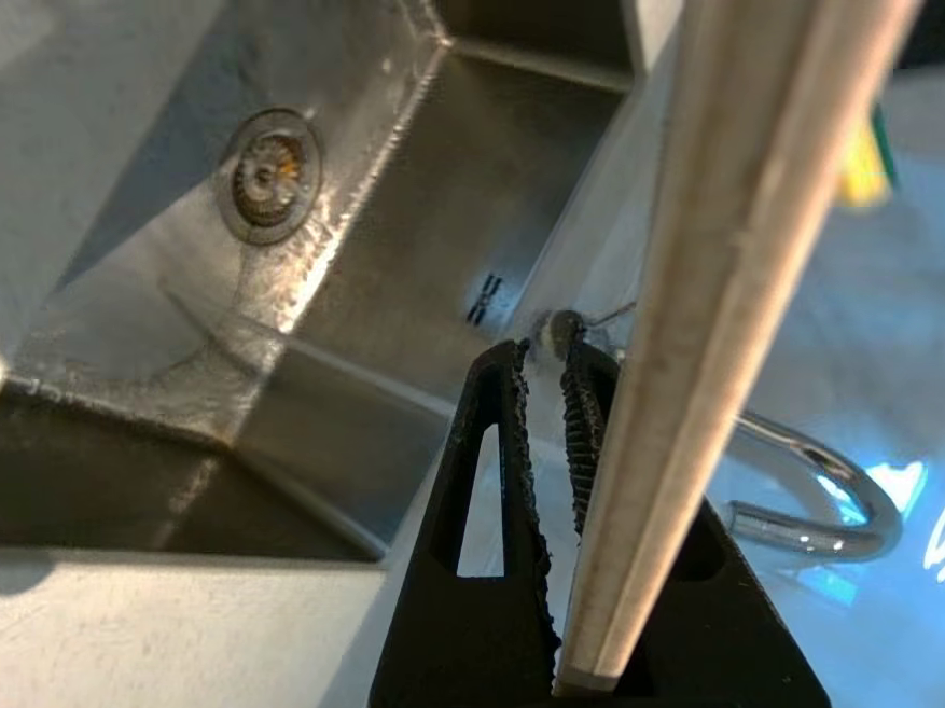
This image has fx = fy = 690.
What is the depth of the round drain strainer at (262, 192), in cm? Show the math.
Physical span ≈ 11.1 cm
Opposite edges: (244, 241), (294, 112)
Span in the image = √((294 - 244)² + (241 - 112)²) = 138 px
Depth = focal length × physical span / span in the image = 690 × 11.1 / 138 = 55.5 cm
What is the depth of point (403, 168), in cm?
65.7
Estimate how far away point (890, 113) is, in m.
0.678
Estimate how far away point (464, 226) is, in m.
0.629
